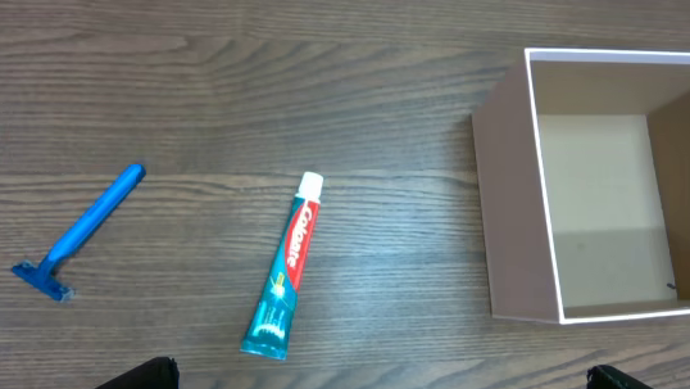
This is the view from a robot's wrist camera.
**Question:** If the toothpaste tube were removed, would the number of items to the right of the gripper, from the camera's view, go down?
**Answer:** No.

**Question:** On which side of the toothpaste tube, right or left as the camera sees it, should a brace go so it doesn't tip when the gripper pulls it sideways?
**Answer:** Right.

